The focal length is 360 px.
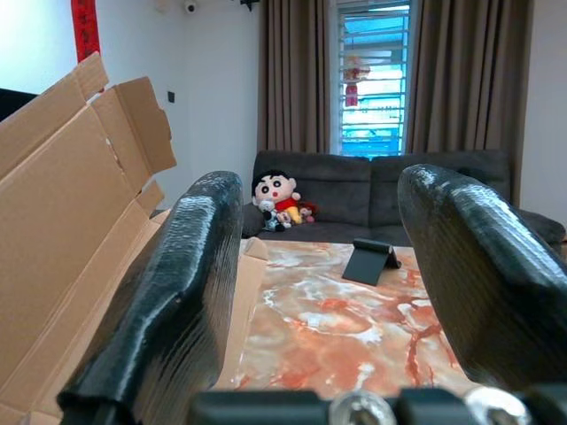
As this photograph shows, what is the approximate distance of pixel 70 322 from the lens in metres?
0.259

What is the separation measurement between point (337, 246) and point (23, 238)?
67.1 centimetres

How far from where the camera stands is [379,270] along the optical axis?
23.71 inches

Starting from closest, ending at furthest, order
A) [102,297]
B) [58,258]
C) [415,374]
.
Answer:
[58,258]
[102,297]
[415,374]

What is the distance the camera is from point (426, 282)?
84 millimetres

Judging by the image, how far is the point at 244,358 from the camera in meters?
0.397

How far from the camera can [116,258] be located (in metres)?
0.316

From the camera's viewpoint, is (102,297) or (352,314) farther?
(352,314)

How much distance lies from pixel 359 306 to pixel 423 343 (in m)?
0.111

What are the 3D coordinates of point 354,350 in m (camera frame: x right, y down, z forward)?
(0.083, 0.160, 0.410)

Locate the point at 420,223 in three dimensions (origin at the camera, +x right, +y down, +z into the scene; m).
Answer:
(0.032, 0.003, 0.084)

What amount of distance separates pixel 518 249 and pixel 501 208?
0.010 metres

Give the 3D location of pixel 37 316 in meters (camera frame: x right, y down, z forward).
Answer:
(-0.160, 0.069, 0.235)

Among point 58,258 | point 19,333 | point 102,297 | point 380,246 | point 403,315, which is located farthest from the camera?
point 380,246

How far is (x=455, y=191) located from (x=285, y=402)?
0.165ft

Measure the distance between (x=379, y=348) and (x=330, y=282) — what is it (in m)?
0.200

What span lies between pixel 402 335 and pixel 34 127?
1.392ft

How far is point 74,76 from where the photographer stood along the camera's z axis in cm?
26.1

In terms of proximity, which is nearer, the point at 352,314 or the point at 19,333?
the point at 19,333

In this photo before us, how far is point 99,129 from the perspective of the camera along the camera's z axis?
0.960 feet

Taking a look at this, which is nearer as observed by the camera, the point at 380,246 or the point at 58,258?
the point at 58,258

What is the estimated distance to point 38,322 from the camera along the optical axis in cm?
23.5

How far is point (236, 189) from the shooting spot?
0.274 feet
